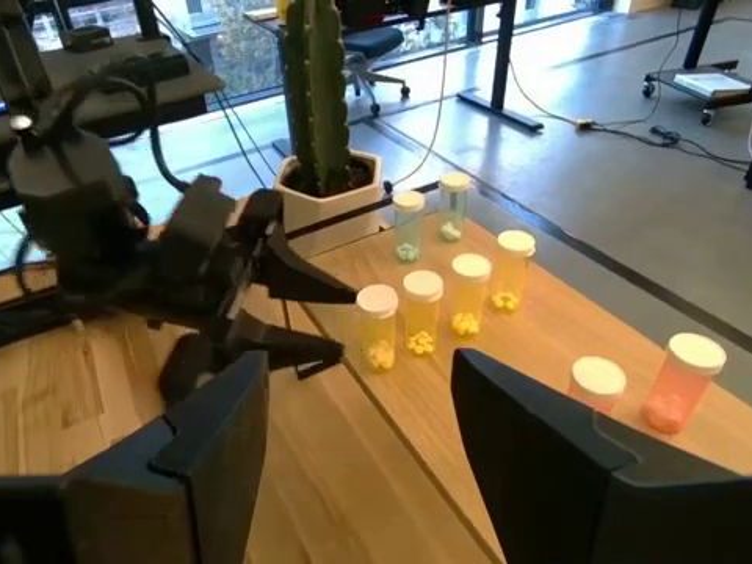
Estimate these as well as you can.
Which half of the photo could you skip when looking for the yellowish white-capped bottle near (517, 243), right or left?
left
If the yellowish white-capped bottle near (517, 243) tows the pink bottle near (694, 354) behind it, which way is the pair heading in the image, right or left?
left
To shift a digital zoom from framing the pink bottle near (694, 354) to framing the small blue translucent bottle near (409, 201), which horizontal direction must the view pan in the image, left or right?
left
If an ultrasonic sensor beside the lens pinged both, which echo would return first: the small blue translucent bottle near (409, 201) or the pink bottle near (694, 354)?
the pink bottle
